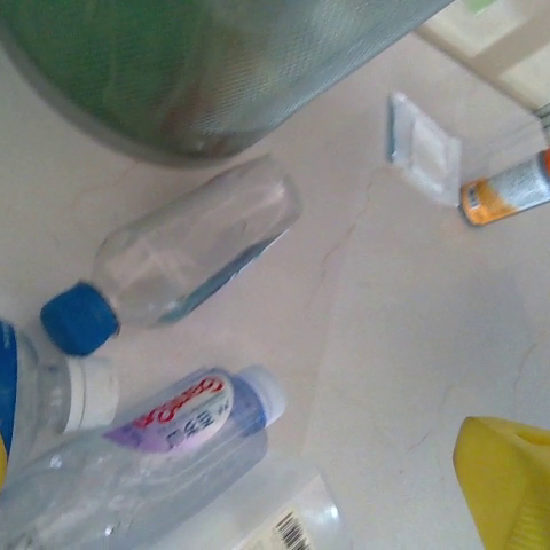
**Question:** I need the purple-capped bottle lined up with the gripper without moving the gripper. Should I move it left or right, as it appears in the image?
**Answer:** right

**Question:** Does forward motion of 3.3 inches put the gripper's fingertips on the far side of the point level with the purple-capped bottle? Yes or no?
**Answer:** yes

**Question:** which vertical way in the frame should the gripper move to stay clear of the purple-capped bottle?
**Answer:** up

